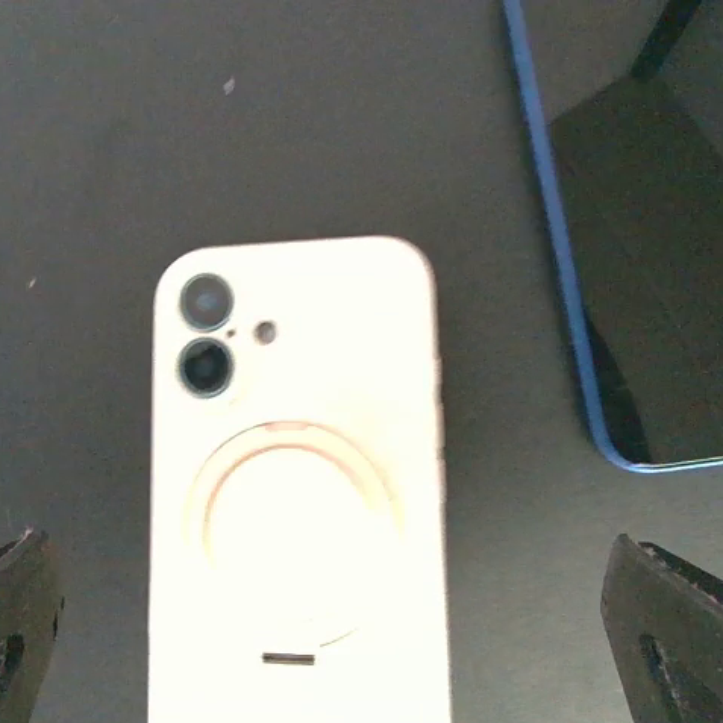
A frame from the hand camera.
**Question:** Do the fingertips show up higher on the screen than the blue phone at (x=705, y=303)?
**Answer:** no

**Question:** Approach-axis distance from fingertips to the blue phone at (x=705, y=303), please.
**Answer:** 6.5 cm

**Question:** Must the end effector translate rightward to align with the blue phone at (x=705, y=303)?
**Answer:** yes

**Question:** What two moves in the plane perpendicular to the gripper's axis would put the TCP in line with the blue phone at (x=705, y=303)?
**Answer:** right 9.0 cm / up 2.3 cm

